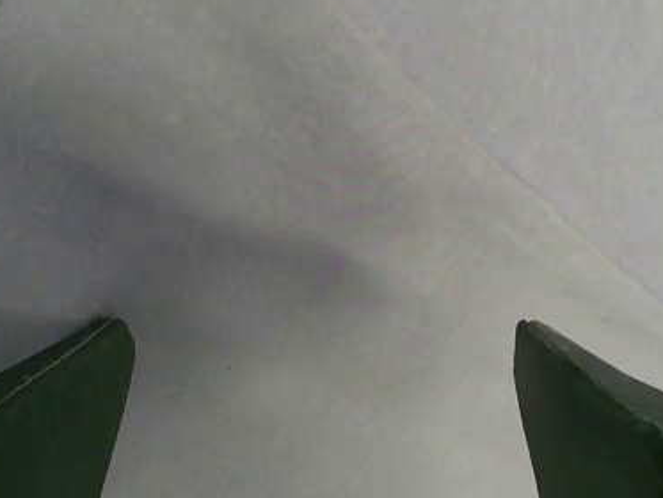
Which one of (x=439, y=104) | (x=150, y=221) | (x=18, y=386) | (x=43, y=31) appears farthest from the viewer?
(x=439, y=104)

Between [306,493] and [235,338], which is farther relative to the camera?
[306,493]

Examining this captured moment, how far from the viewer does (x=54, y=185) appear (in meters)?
0.137

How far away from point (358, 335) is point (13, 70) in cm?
10.1

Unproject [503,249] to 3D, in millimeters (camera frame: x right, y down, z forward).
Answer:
(49, 0, 197)

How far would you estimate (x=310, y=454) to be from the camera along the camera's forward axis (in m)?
0.184

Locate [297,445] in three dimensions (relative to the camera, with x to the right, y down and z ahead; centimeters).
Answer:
(-0.9, 5.1, 18.2)

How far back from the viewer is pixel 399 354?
189 mm

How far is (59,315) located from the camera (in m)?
0.145

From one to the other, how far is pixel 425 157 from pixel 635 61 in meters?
0.081

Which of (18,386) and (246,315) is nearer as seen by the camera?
(18,386)

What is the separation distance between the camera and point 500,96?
18.3cm

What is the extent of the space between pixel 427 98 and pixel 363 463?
0.100 meters

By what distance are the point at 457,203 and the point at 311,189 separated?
44mm

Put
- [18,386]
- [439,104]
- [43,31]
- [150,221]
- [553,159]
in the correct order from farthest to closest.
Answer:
[553,159] → [439,104] → [150,221] → [43,31] → [18,386]

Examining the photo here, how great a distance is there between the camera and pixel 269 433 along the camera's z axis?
0.177 m

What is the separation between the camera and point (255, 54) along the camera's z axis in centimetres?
14.7

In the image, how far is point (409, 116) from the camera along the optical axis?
17.0 centimetres

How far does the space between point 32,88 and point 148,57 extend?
0.022 meters

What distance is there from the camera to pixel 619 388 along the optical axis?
10.1 cm

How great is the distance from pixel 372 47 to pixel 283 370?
81 millimetres

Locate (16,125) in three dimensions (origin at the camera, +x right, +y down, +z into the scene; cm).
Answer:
(-5.9, -2.3, 13.0)

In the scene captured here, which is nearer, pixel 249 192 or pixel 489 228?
pixel 249 192
